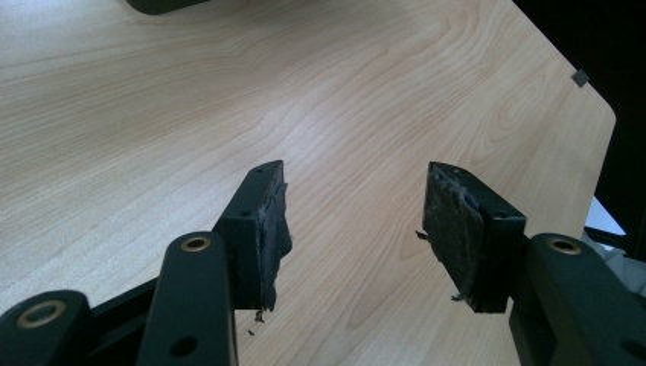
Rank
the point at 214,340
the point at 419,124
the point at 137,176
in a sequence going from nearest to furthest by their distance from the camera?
the point at 214,340 → the point at 137,176 → the point at 419,124

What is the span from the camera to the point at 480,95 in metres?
0.346

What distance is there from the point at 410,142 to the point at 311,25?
5.06 inches

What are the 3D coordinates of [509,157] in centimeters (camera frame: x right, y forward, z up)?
(18.2, 32.1, 2.5)

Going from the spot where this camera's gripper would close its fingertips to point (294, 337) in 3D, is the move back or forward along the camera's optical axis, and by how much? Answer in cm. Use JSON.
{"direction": "forward", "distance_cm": 5.5}

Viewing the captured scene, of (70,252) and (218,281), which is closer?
(218,281)

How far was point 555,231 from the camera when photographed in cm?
30.3

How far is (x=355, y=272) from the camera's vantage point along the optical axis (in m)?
0.199

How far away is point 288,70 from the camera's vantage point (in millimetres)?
244

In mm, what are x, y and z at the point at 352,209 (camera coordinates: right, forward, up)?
(19, 217, -17)

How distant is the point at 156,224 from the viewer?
0.536 feet

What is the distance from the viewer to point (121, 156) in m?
0.170

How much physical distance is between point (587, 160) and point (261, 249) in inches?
17.78

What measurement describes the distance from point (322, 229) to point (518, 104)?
1.000 feet

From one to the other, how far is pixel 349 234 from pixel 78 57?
0.607 feet

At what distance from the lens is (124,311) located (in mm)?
67

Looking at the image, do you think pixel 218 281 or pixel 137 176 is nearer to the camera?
pixel 218 281

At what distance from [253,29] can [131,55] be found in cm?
8.9

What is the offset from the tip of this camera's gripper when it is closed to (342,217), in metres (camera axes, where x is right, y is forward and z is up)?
(0.002, 0.098, -0.014)

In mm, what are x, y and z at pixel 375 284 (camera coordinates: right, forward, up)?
(32, 201, -62)

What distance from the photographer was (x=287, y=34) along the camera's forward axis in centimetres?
26.0

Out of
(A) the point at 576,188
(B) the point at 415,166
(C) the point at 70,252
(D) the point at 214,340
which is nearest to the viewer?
(D) the point at 214,340

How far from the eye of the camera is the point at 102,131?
6.73 inches

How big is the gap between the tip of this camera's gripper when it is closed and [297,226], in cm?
8.7

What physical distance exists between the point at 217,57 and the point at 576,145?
414 mm

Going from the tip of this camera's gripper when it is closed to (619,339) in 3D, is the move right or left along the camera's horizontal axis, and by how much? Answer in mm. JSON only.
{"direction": "right", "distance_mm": 34}

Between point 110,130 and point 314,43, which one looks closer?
point 110,130
